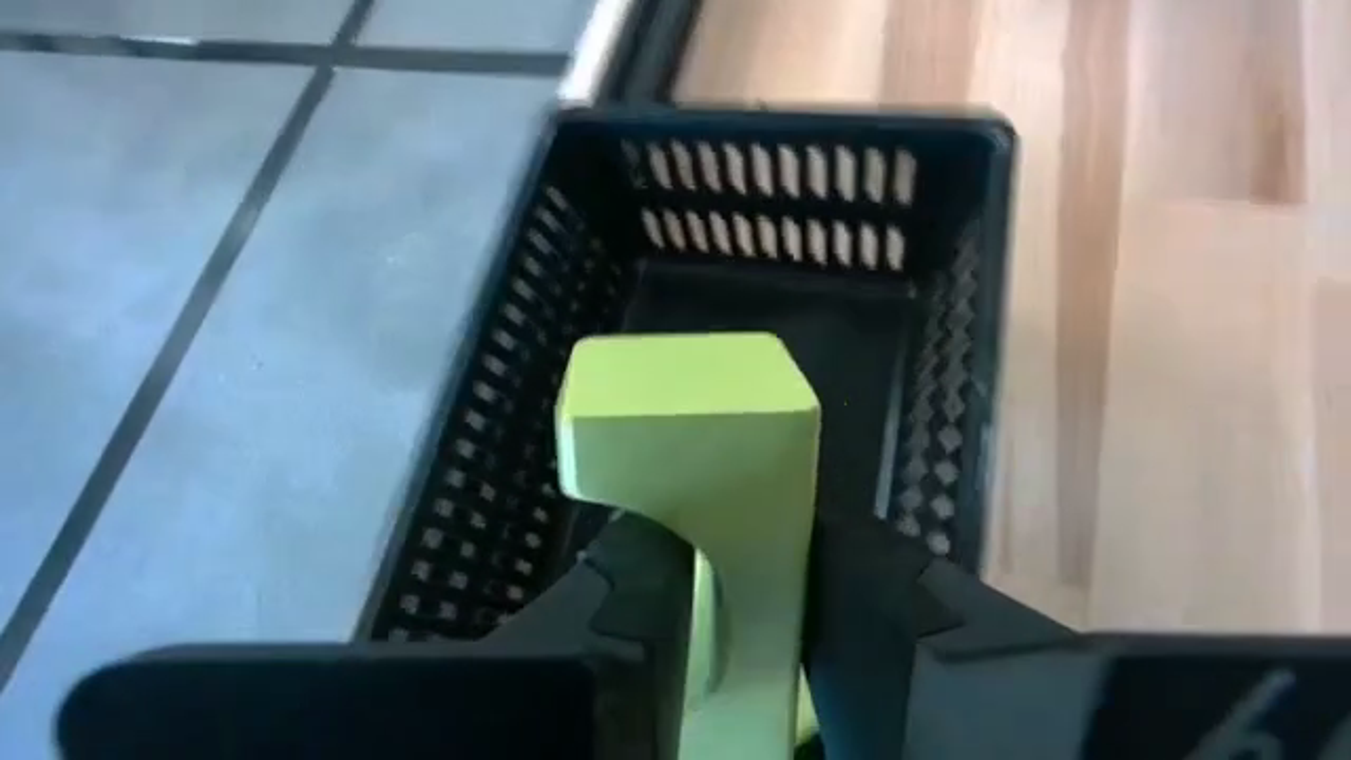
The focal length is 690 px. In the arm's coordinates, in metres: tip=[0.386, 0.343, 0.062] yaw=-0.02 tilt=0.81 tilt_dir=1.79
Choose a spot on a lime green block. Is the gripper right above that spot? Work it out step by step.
Lime green block: at (697, 454)
Spot straight below the gripper: (743, 505)
Error right in the image ≈ 0.000 m
Error up in the image ≈ -0.004 m
Image right, in the arm's axes = (cos(yaw), sin(yaw)) = (cos(-0.02), sin(-0.02)) = (1.000, -0.020)
Image up, in the arm's axes = (-sin(yaw), cos(yaw)) = (0.020, 1.000)
Move = error right * image right + error up * image up = 0.000 * (1.000, -0.020) + (-0.004) * (0.020, 1.000) = (0.000, -0.004) m
Goal = tip + move = (0.386, 0.343) + (0.000, -0.004) = (0.386, 0.339) m
Length of the move = sqrt(0.000^2 + (-0.004)^2) = 0.004 m
Lined up (within 0.02 m)? 0.004 < 0.02, so yes
